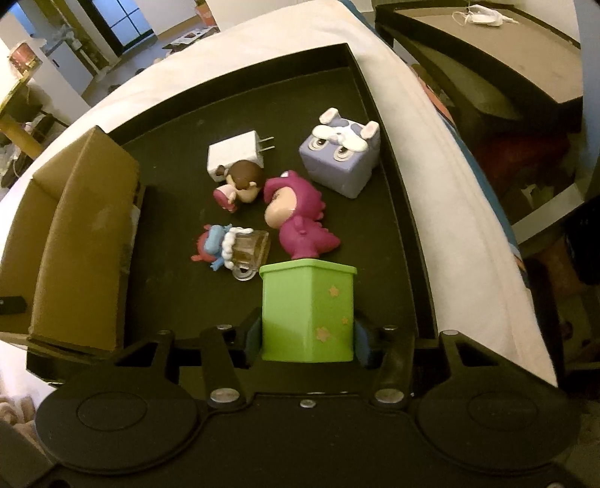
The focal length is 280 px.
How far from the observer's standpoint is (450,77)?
0.264m

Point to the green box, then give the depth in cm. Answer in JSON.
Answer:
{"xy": [309, 312], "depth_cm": 11.1}

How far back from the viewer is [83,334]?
0.147m

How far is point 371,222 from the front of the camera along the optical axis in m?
0.194

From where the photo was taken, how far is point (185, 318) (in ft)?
0.641

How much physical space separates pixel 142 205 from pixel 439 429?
0.311m

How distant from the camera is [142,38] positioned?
2003 mm

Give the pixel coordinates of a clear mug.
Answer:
(234, 250)

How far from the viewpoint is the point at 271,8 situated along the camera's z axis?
1021mm

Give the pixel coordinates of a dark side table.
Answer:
(488,49)

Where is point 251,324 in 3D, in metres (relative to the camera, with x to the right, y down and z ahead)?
(-0.023, 0.031, 0.108)

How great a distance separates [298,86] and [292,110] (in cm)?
4.6

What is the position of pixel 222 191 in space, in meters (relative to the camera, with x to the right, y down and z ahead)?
(-0.065, -0.043, 0.204)

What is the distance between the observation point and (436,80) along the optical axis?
0.971 feet

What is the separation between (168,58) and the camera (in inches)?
17.31

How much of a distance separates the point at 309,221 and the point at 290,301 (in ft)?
0.240

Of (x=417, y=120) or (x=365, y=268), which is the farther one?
(x=417, y=120)

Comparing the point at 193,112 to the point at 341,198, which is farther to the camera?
the point at 193,112

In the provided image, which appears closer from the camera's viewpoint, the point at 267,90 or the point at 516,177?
the point at 267,90
